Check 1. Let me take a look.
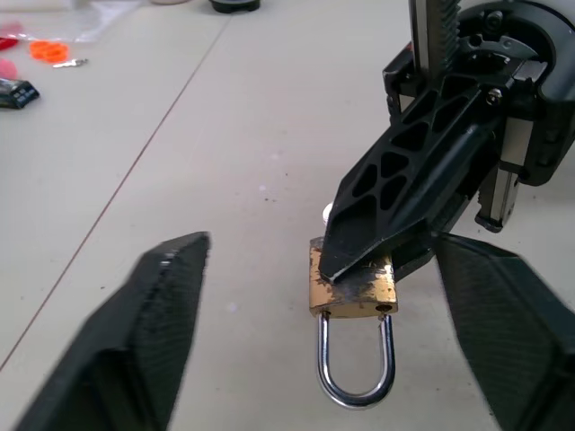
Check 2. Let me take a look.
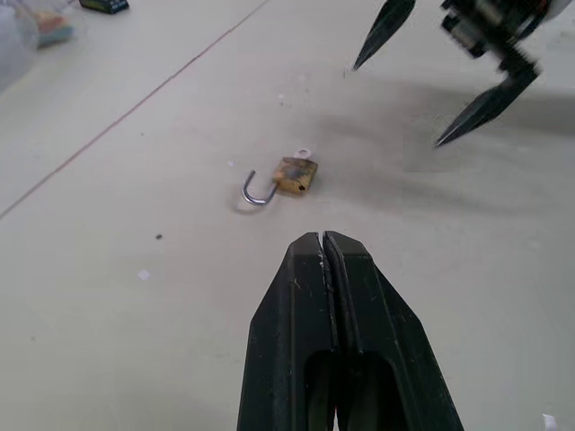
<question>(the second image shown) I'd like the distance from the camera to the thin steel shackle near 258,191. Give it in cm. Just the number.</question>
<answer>22.0</answer>
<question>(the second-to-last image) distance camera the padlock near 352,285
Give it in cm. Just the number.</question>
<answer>9.6</answer>
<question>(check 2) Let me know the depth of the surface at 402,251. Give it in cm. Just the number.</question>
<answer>19.5</answer>
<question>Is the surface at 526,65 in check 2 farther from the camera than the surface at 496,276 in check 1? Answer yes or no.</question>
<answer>yes</answer>
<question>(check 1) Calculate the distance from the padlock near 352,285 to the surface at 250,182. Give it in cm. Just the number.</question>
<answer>15.8</answer>
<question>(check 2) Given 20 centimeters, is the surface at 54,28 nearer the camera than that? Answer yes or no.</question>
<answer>no</answer>
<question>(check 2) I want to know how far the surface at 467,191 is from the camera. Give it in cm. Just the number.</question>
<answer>22.5</answer>
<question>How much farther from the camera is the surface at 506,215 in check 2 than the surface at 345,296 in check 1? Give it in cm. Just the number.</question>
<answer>11.8</answer>
